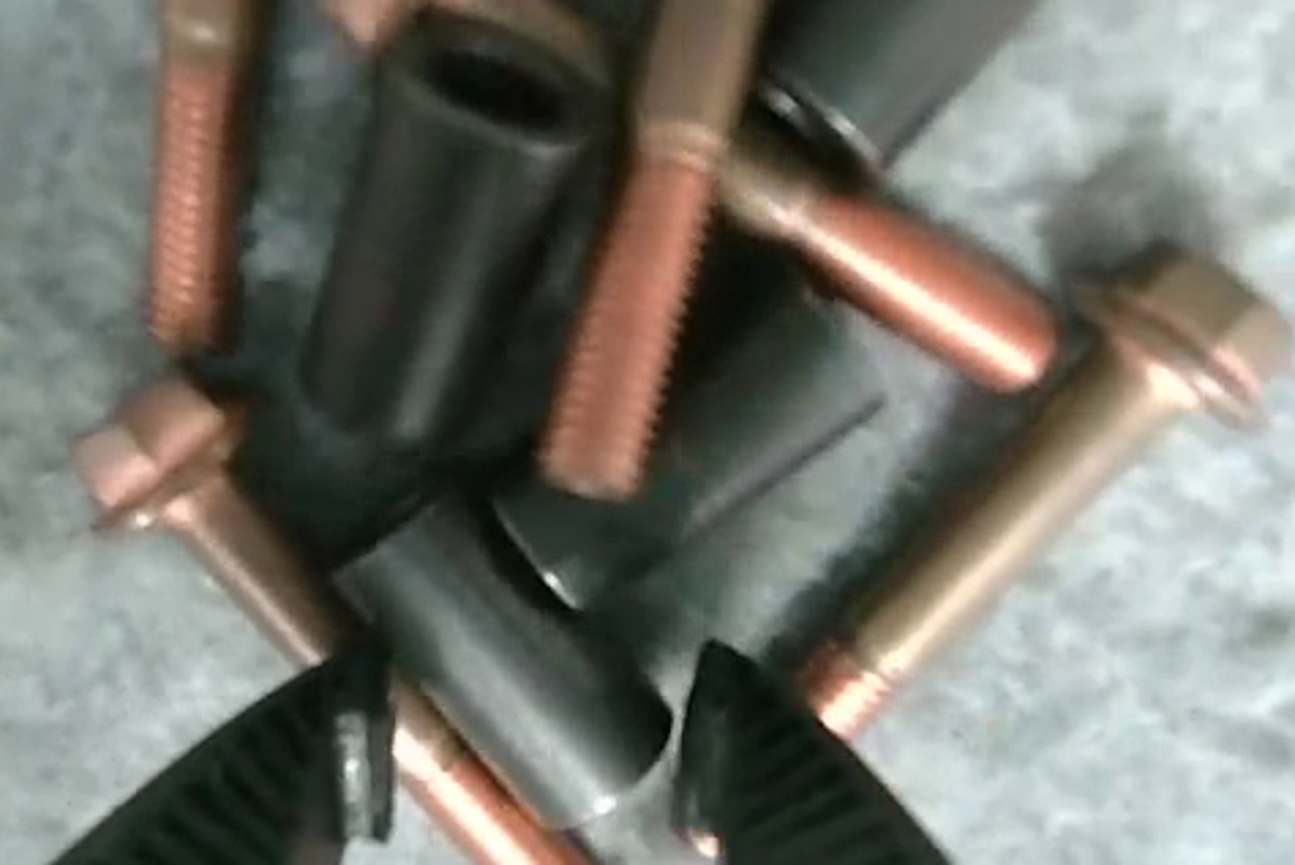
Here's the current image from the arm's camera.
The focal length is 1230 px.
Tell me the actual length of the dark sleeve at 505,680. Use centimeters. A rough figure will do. 3
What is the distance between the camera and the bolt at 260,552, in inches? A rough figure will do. 5
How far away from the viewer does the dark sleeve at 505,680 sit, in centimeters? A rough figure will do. 11
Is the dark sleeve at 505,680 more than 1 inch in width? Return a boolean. false
